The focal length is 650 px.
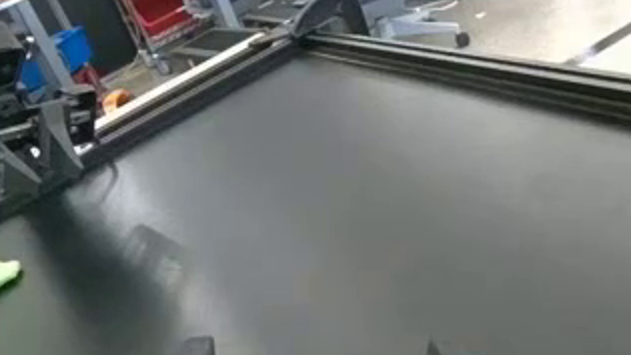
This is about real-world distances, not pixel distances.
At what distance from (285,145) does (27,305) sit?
10.16 inches

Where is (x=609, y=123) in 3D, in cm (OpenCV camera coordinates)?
(19.3, -3.4, 44.7)

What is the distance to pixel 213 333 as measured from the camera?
387 millimetres

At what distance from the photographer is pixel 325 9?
81.7 centimetres

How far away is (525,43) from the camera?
9.257ft

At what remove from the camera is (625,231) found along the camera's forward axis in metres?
0.352

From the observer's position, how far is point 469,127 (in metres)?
0.505

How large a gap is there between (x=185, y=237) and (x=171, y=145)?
0.671 ft

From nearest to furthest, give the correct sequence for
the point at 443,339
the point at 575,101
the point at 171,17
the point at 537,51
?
the point at 443,339 < the point at 575,101 < the point at 537,51 < the point at 171,17

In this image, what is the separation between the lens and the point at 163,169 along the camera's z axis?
2.072 feet

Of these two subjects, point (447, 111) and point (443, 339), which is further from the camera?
point (447, 111)

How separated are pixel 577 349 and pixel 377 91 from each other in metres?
0.363

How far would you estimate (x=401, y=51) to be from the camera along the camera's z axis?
661mm

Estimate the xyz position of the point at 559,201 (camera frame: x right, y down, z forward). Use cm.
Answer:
(14.2, 1.5, 39.2)

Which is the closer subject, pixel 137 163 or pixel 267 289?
pixel 267 289

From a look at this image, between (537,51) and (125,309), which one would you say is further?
(537,51)

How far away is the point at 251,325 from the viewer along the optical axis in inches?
15.02

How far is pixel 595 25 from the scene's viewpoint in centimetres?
273.9

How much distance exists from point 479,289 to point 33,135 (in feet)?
1.301

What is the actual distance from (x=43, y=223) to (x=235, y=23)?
107.36 inches

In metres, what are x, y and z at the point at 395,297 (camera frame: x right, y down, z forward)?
(0.045, 0.068, 0.365)

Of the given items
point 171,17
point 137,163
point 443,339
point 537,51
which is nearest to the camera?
point 443,339

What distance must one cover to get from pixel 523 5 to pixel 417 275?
305.8 centimetres
